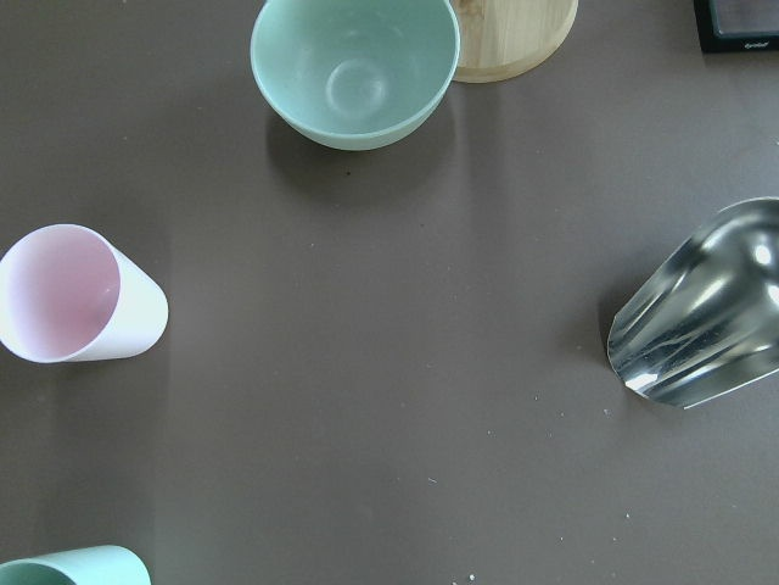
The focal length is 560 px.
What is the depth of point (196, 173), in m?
0.408
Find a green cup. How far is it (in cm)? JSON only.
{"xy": [99, 566], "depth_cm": 31.1}
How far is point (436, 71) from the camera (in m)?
0.373
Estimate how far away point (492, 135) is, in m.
0.404
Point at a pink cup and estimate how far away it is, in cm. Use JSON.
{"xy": [77, 304], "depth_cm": 37.3}
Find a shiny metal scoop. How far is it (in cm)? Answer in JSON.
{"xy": [694, 335], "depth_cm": 34.5}
